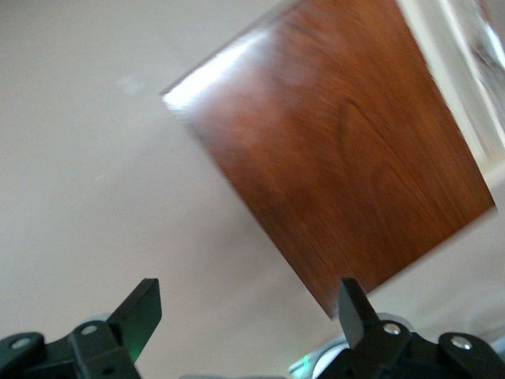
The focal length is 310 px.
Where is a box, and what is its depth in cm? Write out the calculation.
Position in the image: (347, 166)
Endpoints: (259, 22), (420, 256)
Apparent size = √((420 - 259)² + (256 - 22)²) = 284 px
Actual size ≈ 33.5 cm
Distance = focal length · actual size / apparent size = 310 · 33.5 / 284 = 36.6 cm
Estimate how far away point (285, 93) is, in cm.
32.4
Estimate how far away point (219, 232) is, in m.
0.57
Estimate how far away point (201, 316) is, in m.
0.60
